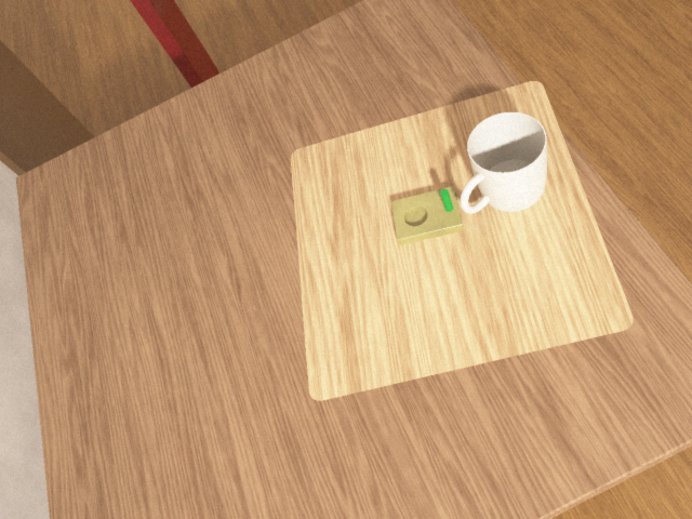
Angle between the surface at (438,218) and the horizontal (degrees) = 0 deg
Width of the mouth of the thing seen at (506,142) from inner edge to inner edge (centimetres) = 9.1 centimeters
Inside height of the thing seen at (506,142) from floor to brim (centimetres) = 8.6 centimeters
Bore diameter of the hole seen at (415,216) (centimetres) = 3.2 centimeters
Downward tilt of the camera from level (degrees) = 55 deg
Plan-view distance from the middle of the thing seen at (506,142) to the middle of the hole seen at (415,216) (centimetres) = 13.3 centimeters
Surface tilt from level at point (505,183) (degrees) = 89 deg
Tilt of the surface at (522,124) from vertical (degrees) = 1 deg
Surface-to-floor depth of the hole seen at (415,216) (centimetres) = 0.9 centimeters
